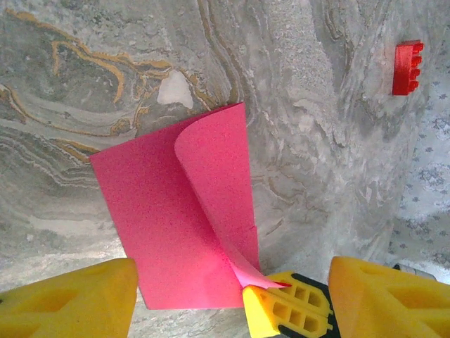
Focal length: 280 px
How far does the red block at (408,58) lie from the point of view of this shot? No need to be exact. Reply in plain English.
Close to 14 inches.
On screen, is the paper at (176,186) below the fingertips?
No.
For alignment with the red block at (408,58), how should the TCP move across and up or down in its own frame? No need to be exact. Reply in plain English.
You'd move 9 inches to the right and 2 inches up.
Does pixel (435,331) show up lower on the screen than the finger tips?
Yes.
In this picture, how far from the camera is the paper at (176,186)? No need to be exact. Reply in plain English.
I'd estimate 6 inches.
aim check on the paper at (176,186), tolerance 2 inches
Yes.
